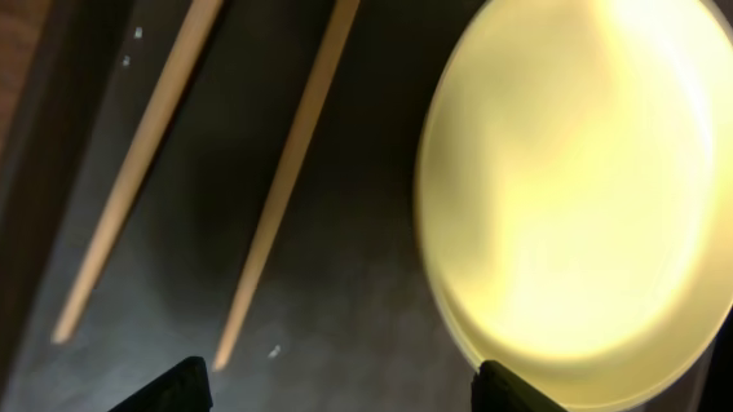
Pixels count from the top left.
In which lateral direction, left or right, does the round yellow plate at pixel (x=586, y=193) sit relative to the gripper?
right
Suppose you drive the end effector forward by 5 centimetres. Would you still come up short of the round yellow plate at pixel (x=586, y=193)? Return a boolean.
true
